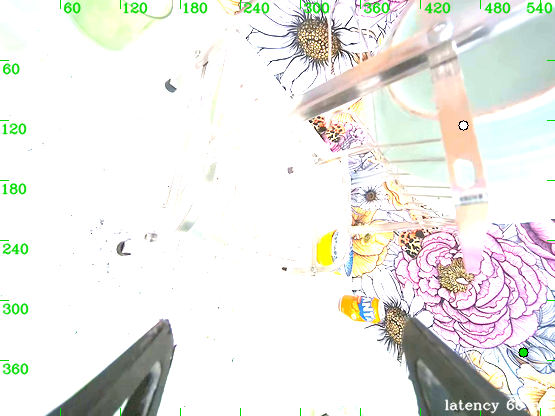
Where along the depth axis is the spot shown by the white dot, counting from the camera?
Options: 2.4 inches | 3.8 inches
3.8 inches
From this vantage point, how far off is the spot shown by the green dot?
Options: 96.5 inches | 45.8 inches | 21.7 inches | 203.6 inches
21.7 inches
